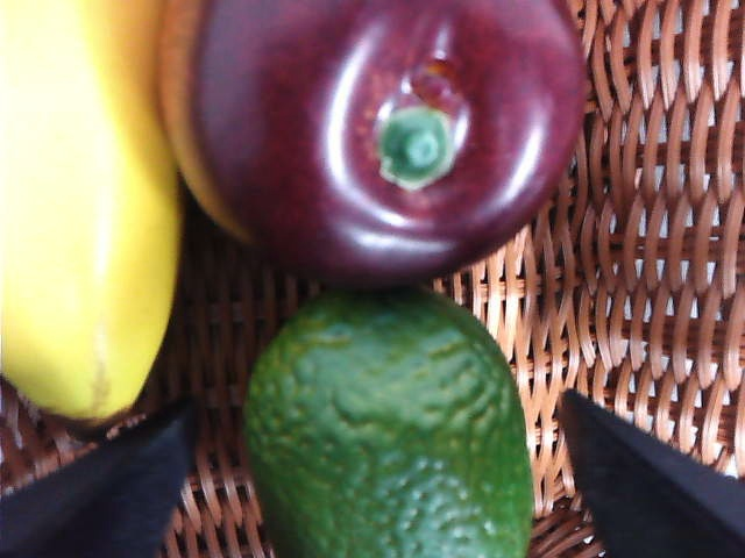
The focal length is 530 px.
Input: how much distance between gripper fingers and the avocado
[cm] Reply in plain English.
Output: The avocado sits 3.6 centimeters from the gripper's fingertips.
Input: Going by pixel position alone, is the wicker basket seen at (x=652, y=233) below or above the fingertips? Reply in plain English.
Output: In the image, the wicker basket seen at (x=652, y=233) is above the fingertips.
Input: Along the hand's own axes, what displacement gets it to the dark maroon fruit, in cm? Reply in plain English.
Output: In the end effector's own frame, reaching the dark maroon fruit takes a move of 0.0 centimeters to the left, 6.4 centimeters up and 2.5 centimeters back.
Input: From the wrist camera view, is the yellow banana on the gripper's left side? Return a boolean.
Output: true
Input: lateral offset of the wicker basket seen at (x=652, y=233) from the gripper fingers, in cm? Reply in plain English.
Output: The side-to-side move that centers the gripper on the wicker basket is 6.6 centimeters to the right.
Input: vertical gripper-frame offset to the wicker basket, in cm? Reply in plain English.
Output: From the hand camera's perspective, the wicker basket is offset from the gripper centerline by 3.6 centimeters up.
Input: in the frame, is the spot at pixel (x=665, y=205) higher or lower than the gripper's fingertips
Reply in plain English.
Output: In the frame, the spot at pixel (x=665, y=205) appears higher than the gripper's fingertips.
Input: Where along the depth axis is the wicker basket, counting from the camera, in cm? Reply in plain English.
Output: Along the camera's viewing axis, the wicker basket is 13.1 centimeters out.
